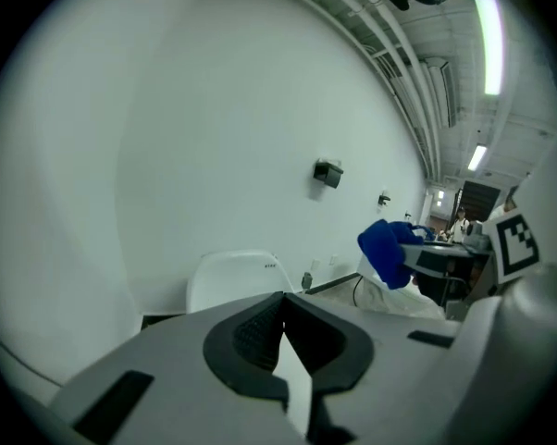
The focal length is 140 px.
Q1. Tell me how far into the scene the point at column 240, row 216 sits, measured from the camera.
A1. 28.5 in from the camera.

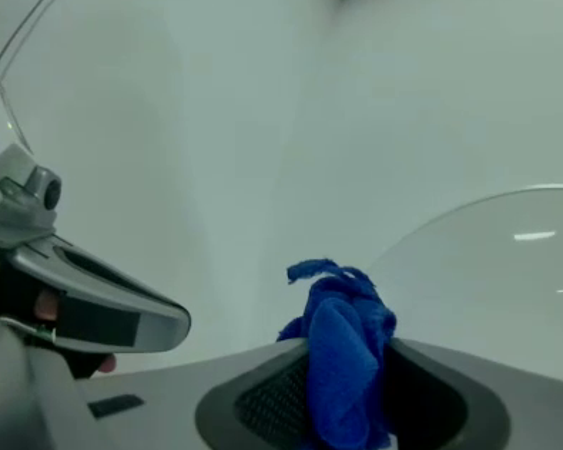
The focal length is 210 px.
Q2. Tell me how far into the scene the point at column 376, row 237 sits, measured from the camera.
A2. 15.9 in from the camera.

